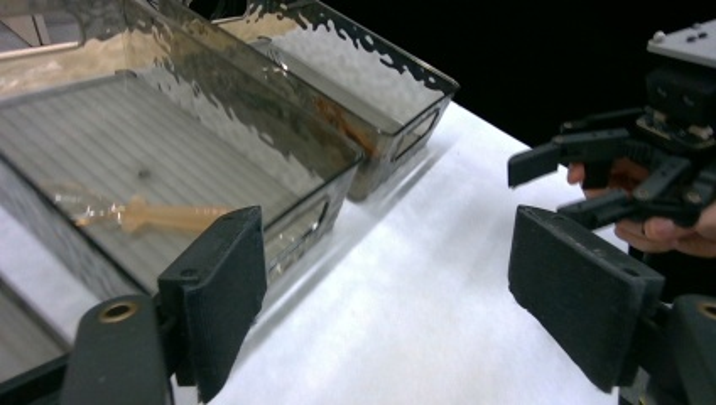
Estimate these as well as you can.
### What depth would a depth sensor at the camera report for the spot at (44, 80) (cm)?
30 cm

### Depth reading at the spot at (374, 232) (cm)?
31 cm

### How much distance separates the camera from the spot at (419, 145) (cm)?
38 cm

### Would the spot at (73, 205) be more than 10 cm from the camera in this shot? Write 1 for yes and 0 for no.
1

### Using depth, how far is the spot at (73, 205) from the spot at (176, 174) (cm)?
7 cm

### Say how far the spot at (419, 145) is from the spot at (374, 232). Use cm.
12 cm

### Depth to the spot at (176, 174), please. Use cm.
28 cm

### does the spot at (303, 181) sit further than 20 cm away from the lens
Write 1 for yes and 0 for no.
1

